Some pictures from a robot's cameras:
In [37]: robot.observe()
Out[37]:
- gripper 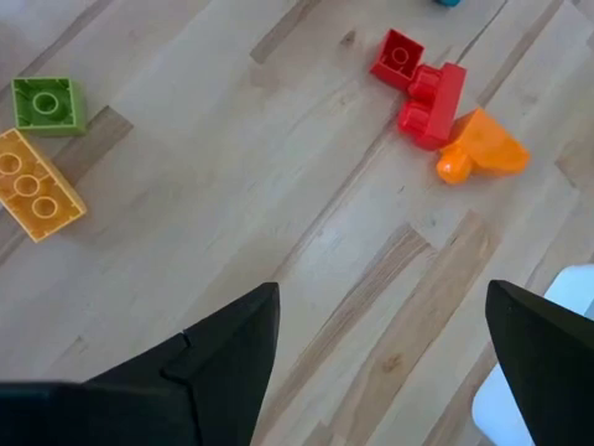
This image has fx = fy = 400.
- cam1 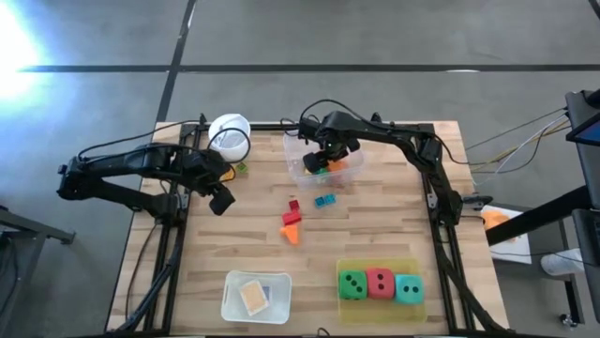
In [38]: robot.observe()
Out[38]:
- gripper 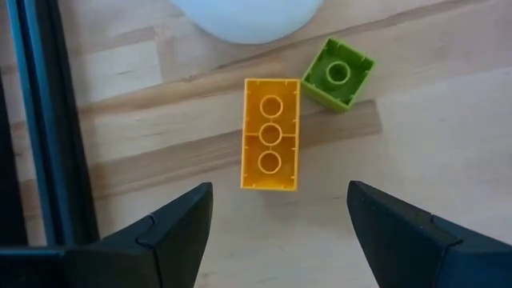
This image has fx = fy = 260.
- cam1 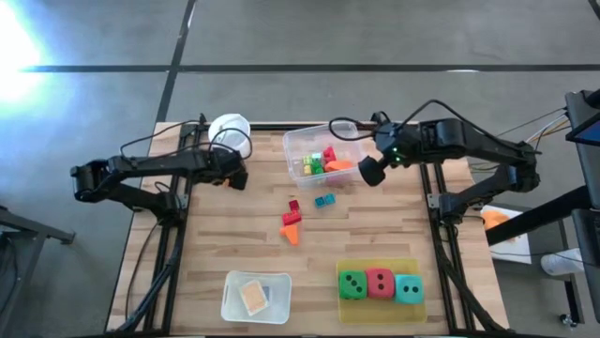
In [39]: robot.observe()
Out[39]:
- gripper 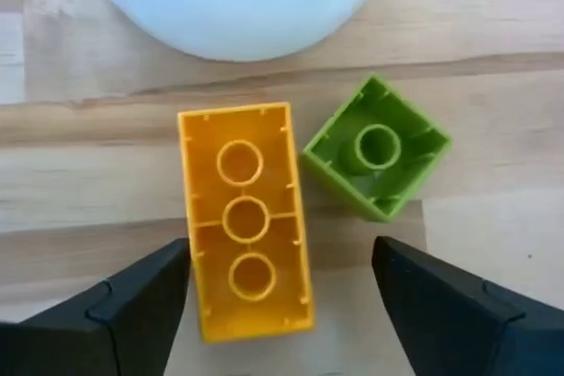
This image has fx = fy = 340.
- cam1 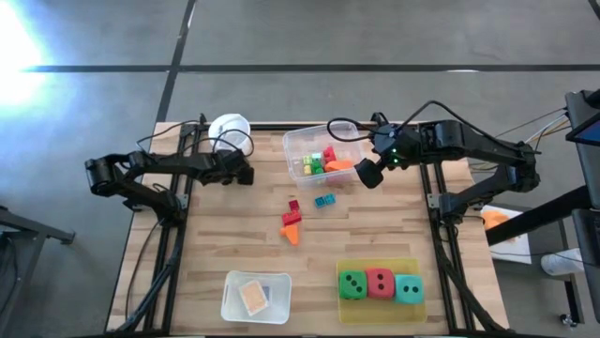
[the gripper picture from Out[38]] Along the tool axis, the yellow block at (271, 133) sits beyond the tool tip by 4.8 centimetres.
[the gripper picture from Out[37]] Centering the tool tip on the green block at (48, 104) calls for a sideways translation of 20.3 centimetres to the left.
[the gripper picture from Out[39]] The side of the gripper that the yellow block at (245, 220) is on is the left.
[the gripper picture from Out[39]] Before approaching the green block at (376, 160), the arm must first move 2.8 centimetres to the right and 2.9 centimetres up.
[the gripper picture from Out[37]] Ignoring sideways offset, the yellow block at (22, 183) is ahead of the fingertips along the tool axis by 13.9 centimetres.
